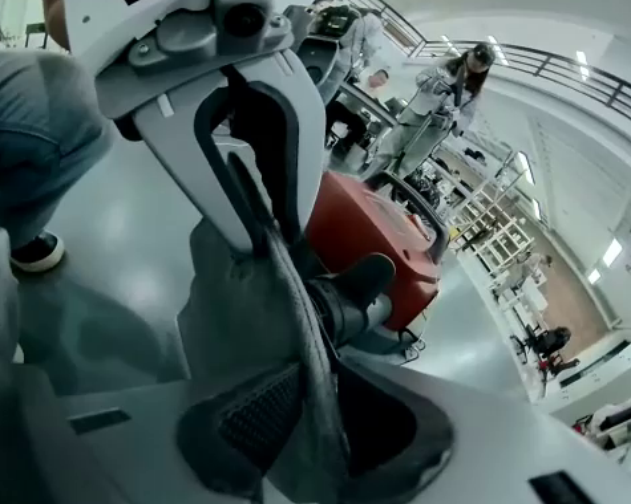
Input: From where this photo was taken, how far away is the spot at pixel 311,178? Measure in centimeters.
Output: 11.0 cm.
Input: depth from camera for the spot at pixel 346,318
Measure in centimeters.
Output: Approximately 14.4 cm.
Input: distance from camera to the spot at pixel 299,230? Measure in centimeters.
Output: That's 11.4 cm.
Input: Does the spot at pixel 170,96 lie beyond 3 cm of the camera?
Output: Yes.
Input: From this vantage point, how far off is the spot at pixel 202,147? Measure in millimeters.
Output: Its depth is about 82 mm.
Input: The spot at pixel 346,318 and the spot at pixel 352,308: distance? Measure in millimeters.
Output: 11 mm or so.
